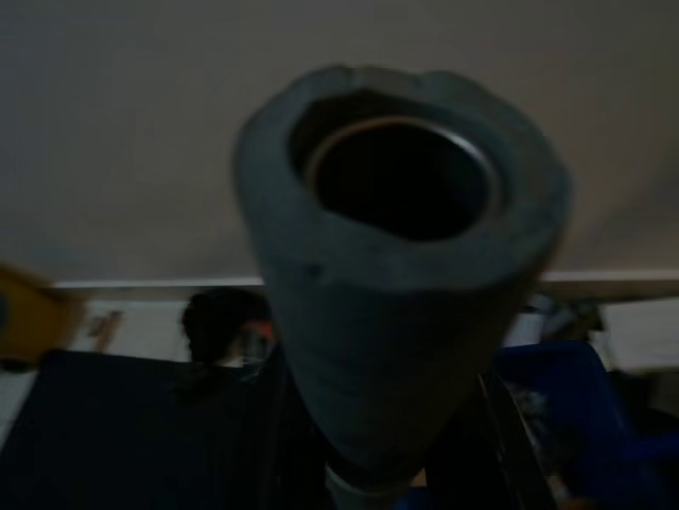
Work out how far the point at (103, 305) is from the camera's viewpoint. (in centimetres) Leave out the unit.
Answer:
98.3
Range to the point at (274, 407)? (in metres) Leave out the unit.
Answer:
0.065
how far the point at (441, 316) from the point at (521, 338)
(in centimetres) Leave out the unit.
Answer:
69.6
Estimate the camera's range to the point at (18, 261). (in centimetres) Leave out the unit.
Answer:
87.8
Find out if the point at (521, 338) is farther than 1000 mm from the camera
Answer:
no
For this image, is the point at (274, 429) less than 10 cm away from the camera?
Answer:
yes
